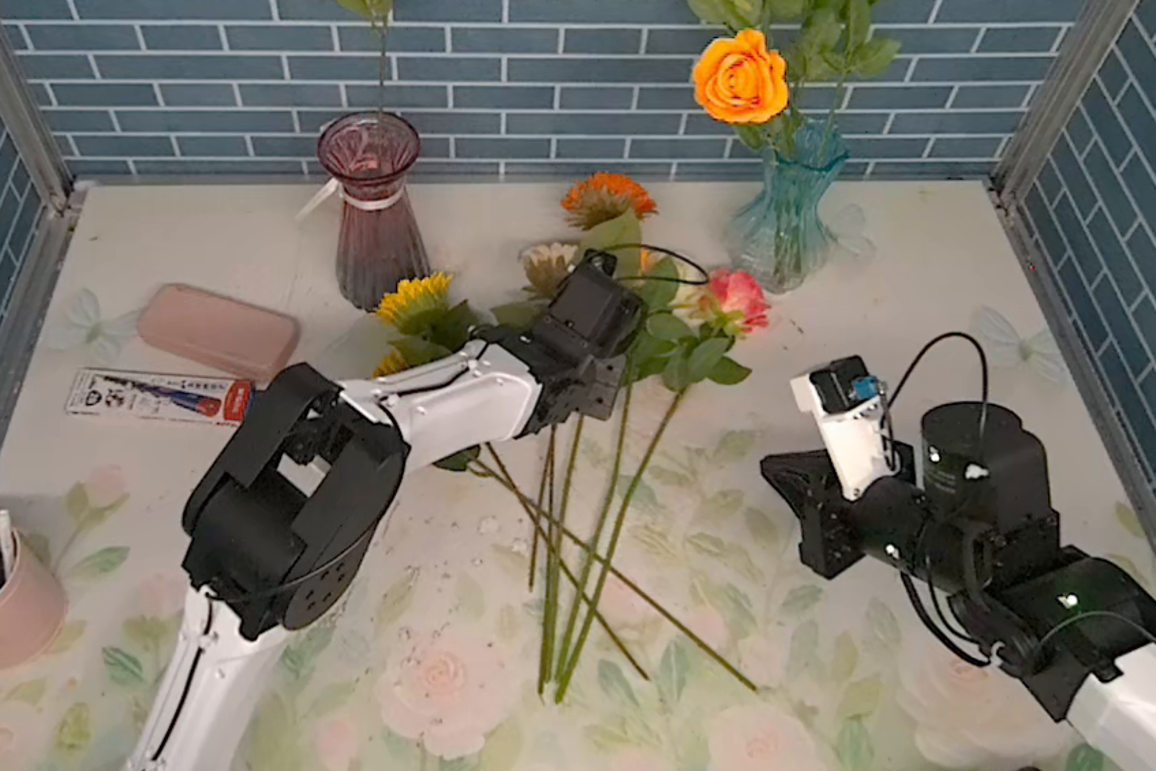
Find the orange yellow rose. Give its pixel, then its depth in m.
(737, 78), 0.827 m
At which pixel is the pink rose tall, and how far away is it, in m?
(823, 7), 0.970 m
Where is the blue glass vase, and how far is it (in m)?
(782, 235), 1.083 m
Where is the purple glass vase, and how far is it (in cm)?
(373, 152), 101.1 cm
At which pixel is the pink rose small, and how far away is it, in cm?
(736, 303), 107.2 cm
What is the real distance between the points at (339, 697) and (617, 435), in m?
0.354
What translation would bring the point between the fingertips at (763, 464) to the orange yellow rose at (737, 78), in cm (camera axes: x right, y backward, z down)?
-1.3, -3.2, -31.2
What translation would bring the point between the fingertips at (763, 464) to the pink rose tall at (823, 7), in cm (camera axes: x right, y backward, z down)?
10.4, -17.5, -40.8
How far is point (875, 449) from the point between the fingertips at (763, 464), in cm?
12.0
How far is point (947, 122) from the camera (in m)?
1.213
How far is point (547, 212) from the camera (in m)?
1.197
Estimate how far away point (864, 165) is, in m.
1.271
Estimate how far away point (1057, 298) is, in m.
1.192
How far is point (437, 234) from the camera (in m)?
1.163
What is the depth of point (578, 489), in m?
0.971
